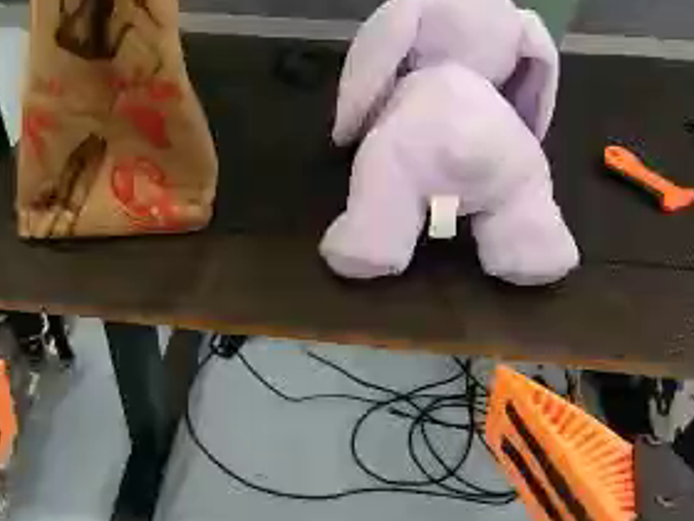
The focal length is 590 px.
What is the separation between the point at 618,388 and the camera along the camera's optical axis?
3.987 ft

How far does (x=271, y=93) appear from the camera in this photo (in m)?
0.801

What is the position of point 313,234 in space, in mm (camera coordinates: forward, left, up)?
(565, 34, 23)

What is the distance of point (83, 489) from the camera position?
982 mm

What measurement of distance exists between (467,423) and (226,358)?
49.7cm

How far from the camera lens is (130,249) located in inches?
20.56

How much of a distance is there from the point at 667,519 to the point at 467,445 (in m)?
1.060

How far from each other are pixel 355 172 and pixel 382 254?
7.7 cm

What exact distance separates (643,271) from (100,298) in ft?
1.497

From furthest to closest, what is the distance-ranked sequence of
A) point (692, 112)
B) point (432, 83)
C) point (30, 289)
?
point (692, 112) > point (432, 83) > point (30, 289)

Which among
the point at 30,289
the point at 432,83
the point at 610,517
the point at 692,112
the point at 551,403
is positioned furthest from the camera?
the point at 692,112

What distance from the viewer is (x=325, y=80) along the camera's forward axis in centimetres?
84.3

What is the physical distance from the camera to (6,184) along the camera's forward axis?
1.905 feet

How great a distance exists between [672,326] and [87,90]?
0.493 metres

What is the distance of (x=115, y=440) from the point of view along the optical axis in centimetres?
106.0

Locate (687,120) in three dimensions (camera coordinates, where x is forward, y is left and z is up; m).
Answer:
(0.746, -0.384, 0.160)

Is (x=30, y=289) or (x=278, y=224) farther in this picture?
(x=278, y=224)

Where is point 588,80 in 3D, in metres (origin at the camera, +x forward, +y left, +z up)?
(0.815, -0.303, 0.229)

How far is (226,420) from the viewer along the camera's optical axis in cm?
112.3

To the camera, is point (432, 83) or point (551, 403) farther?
point (432, 83)

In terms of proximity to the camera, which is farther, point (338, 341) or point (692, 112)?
point (692, 112)

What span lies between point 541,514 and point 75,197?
0.458 m

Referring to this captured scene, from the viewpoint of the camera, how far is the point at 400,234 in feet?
1.638
